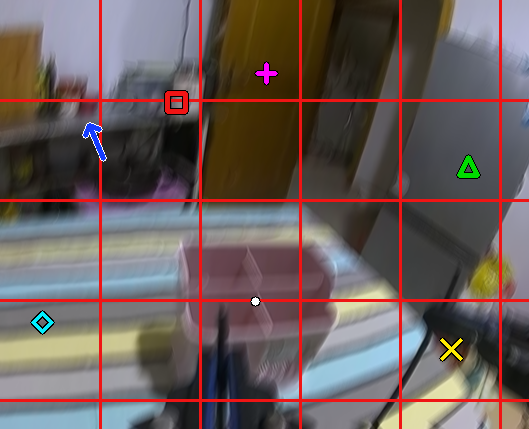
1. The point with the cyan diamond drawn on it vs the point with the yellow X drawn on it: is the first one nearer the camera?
Yes
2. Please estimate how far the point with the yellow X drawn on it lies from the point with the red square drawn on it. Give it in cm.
Around 170.0cm.
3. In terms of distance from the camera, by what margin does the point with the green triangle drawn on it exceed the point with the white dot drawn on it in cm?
Close to 72.0cm.
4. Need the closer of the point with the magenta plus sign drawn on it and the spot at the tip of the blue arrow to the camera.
It looks like the spot at the tip of the blue arrow is nearer.
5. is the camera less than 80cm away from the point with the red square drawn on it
No
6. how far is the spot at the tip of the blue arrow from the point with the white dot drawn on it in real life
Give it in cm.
~108.5cm
